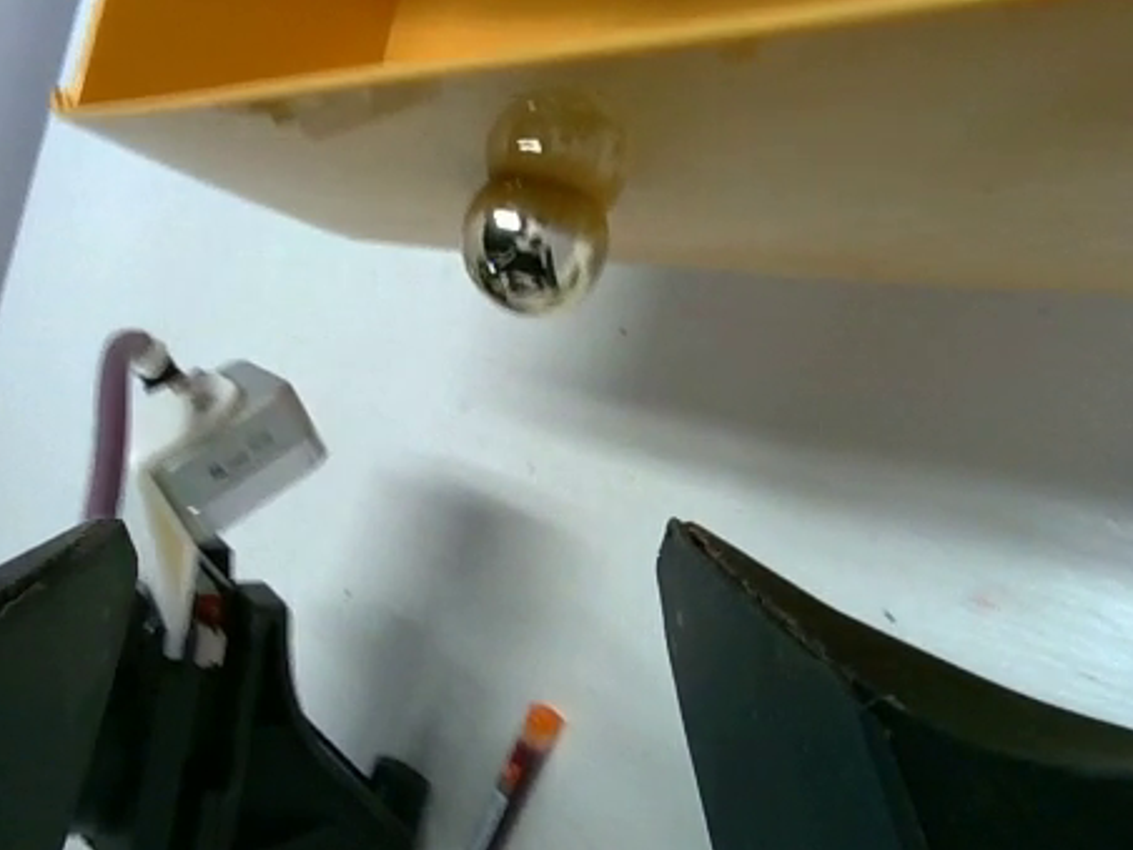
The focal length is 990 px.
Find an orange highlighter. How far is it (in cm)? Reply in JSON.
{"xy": [540, 733], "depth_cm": 29.9}
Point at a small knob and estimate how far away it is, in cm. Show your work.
Pixel: (555, 154)
Opposite edges: (482, 188), (606, 217)
Span in pixels = √((606 - 482)² + (217 - 188)²) = 127 px
True span ≈ 1.9 cm
Distance from the camera = focal length × true span / span in pixels = 990 × 1.9 / 127 = 14.8 cm
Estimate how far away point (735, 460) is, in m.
0.27
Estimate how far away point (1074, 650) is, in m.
0.21
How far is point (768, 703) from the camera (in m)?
0.10
